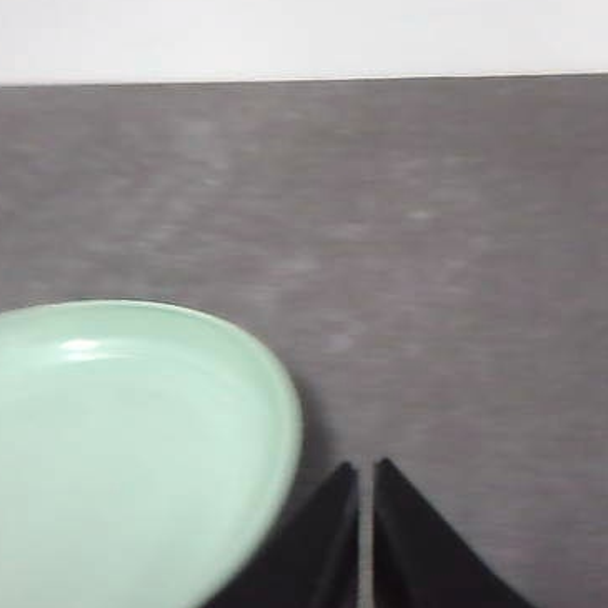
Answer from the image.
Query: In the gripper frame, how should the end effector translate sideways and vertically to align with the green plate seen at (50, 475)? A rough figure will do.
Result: Left: 12 cm; down: 9 cm.
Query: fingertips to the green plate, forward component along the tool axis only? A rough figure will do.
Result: Approx. 14 cm.
